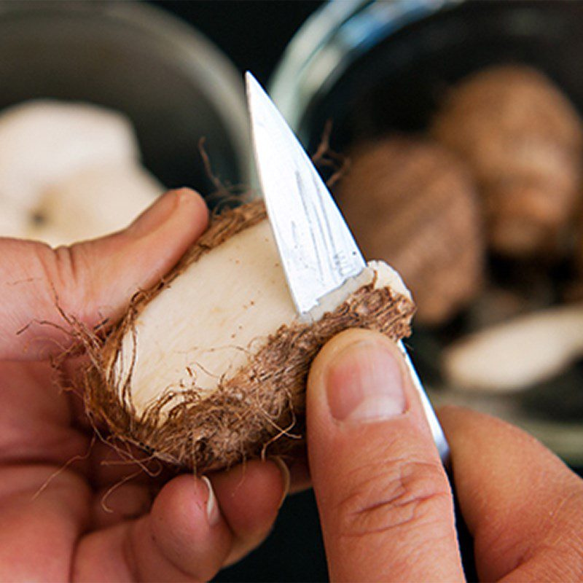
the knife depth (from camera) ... 209 millimeters
